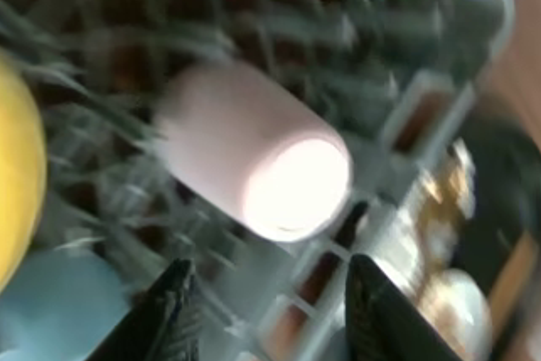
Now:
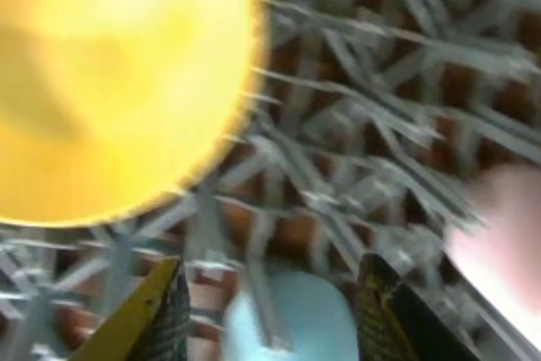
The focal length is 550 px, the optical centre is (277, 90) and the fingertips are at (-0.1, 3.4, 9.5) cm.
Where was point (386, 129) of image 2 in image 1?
[63, 74]
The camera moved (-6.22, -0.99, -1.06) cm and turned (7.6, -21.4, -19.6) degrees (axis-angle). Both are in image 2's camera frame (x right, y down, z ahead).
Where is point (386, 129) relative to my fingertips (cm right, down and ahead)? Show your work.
Same point in image 1: (63, 74)
Lens distortion: small
Without the rotation = (63, 74) rotated by (-7.6, 21.4, 19.6) degrees = (279, 113)
Disparity in x = 279 - 386 = -107 px
Pixels from centre = 279 - 277 = 2 px
Depth = (focal length * move right - pixels from centre * move ahead) / disparity = (550 * (-6.22) - 2 * (-1.06)) / (-107) = (-3421 - (-2.12)) / (-107) = -3418.88 / (-107) = 32.0 cm
Right of the camera = (x - centre x) * depth / focal length = (386 - 277) * 32.0 / 550 = 6.3 cm
Down from the camera = (y - centre y) * depth / focal length = (129 - 90) * 32.0 / 550 = 2.3 cm
Offset = (right, down, depth) - fingertips = (6.3, 2.3, 32.0) - (-0.1, 3.4, 9.5) = (6.4, -1.1, 22.5) cm
Would closing now pinch that exact spot? no
